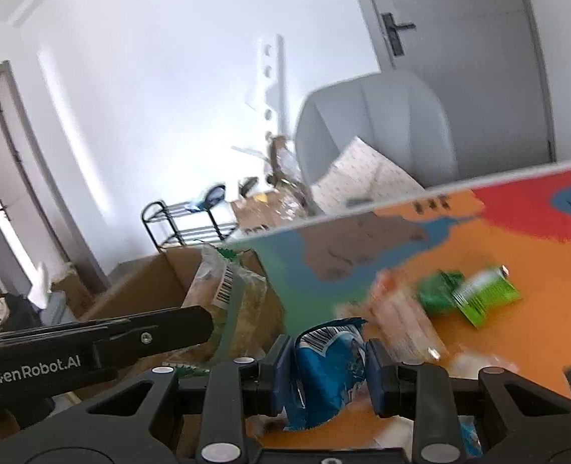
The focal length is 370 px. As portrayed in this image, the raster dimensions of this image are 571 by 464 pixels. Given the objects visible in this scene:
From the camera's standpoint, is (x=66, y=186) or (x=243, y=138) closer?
(x=243, y=138)

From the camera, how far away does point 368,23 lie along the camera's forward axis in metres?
1.664

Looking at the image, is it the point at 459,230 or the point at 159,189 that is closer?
the point at 459,230

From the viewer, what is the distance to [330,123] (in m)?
1.135

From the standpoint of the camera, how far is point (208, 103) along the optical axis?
208.4cm

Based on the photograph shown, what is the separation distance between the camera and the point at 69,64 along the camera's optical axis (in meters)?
2.170

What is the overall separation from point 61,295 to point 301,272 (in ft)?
4.850

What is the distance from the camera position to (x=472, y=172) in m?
1.878

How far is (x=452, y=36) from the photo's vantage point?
5.159 ft

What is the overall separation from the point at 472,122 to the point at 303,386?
200.4 cm

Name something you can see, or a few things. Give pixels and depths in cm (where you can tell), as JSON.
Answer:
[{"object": "cardboard box", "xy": [146, 280], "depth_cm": 41.6}, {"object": "black rack", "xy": [186, 220]}, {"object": "blue snack packet", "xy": [326, 371], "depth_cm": 12.1}]

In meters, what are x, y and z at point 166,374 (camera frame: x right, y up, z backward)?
(-0.031, -0.036, -0.088)

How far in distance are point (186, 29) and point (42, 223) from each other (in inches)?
74.32

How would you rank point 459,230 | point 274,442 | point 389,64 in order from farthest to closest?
point 389,64
point 459,230
point 274,442

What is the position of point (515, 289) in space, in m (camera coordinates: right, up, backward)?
(0.207, -0.051, -0.290)

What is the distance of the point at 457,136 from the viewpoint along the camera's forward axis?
1.813 metres

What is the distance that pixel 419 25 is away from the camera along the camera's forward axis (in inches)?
62.85

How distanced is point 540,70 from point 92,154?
291.5 cm
